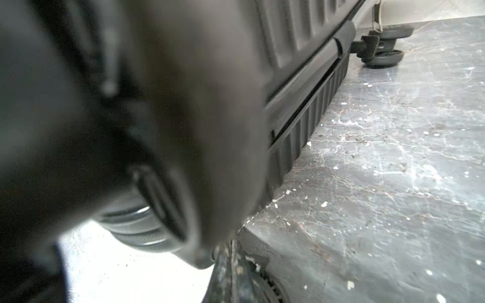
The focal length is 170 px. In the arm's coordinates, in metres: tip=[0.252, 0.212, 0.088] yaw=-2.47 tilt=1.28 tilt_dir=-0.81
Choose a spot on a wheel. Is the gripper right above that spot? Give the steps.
Wheel: at (386, 58)
Spot straight below the gripper: (262, 281)
Error right in the image ≈ 0.224 m
Error up in the image ≈ 0.248 m
Image right, in the arm's axes = (cos(yaw), sin(yaw)) = (cos(-2.47), sin(-2.47)) = (-0.783, -0.622)
Image up, in the arm's axes = (-sin(yaw), cos(yaw)) = (0.622, -0.783)
Move = error right · image right + error up · image up = 0.224 · (-0.783, -0.622) + 0.248 · (0.622, -0.783) = (-0.021, -0.334) m
New position = tip + move = (0.252, 0.212) + (-0.021, -0.334) = (0.231, -0.122) m
Length of the move = √((-0.021)² + (-0.334)²) = 0.335 m
Lined up (within 0.02 m)? 0.335 ≥ 0.02, so no
